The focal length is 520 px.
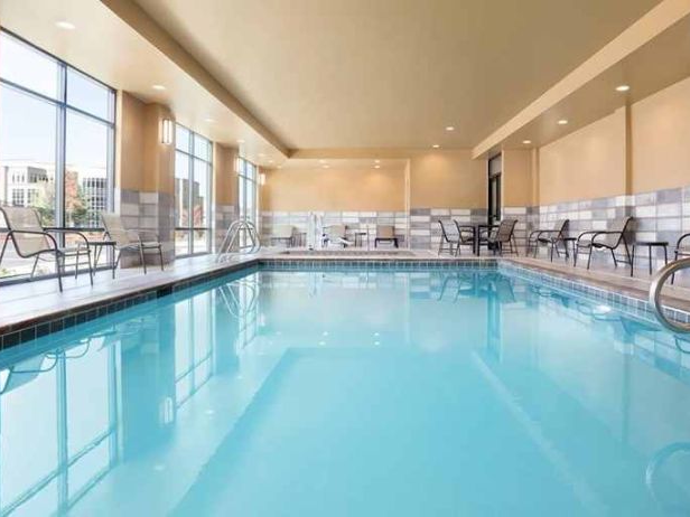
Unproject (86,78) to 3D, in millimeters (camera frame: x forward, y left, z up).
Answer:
(6295, 3013, 2104)

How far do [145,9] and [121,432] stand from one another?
13.5ft

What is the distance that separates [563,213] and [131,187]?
684cm

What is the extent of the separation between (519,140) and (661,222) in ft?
12.2

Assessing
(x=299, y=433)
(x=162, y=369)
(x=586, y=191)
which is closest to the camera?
(x=299, y=433)

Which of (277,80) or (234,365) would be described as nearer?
(234,365)

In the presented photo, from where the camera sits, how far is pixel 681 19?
3986 mm

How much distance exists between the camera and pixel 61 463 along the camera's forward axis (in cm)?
159

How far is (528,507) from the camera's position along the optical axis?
1.30 metres

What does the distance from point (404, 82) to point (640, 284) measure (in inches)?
148

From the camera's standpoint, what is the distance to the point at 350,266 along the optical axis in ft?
28.3

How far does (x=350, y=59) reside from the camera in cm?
592

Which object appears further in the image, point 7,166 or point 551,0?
point 7,166

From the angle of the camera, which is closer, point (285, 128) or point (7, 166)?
point (7, 166)

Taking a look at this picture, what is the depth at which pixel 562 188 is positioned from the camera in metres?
8.97

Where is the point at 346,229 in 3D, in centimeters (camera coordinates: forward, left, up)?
(1484, -6, 81)

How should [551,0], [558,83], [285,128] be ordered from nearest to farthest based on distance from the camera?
1. [551,0]
2. [558,83]
3. [285,128]

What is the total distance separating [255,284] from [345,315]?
2.56 m

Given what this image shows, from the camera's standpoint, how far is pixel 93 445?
1.71 meters

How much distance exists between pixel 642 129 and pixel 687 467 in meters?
6.11

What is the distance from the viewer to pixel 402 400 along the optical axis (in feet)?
7.03

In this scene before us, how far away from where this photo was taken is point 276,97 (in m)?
7.66

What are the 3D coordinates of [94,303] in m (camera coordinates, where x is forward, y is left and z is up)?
(3.94, 1.83, -0.33)
